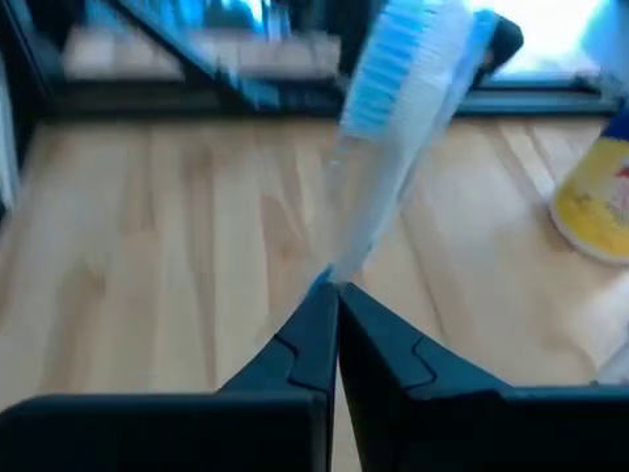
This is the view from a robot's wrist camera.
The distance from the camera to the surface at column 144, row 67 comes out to 475 mm.
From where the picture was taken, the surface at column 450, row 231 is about 415 mm away.
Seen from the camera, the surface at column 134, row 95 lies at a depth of 448 mm.
